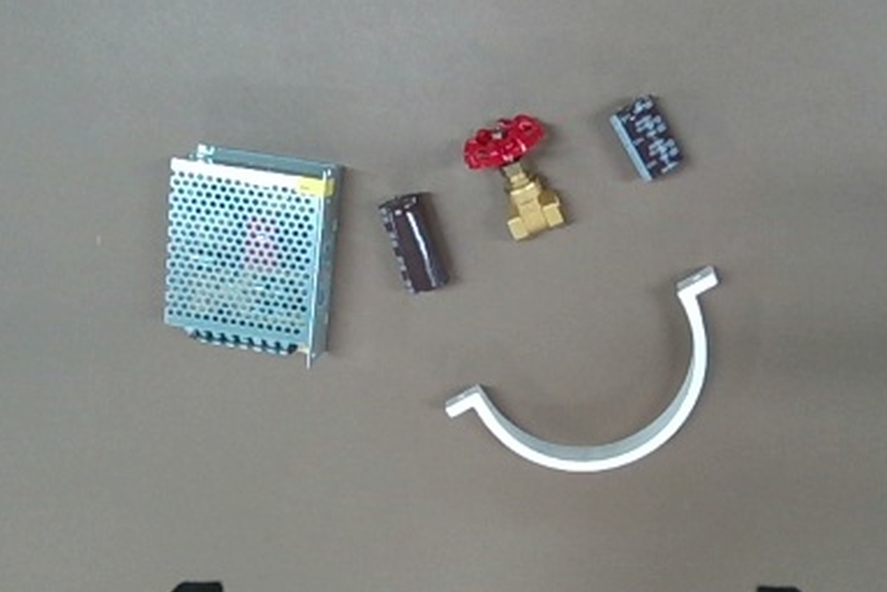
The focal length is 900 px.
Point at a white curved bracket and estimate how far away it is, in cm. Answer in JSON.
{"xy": [571, 459], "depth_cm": 60.7}
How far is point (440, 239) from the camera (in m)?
0.597
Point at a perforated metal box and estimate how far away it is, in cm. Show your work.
Position in the image: (252, 218)
Opposite edges: (168, 245), (331, 261)
Apparent size = √((331 − 168)² + (261 − 245)²) = 164 px
Actual size ≈ 10.4 cm
Depth = focal length × actual size / apparent size = 900 × 10.4 / 164 = 57.1 cm
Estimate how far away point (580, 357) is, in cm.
60.9
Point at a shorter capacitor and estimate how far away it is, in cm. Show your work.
Position in the image: (407, 216)
Opposite edges: (402, 194), (426, 289)
Apparent size = √((426 − 402)² + (289 − 194)²) = 98 px
Actual size ≈ 6.2 cm
Depth = focal length × actual size / apparent size = 900 × 6.2 / 98 = 56.9 cm
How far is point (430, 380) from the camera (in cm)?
62.0
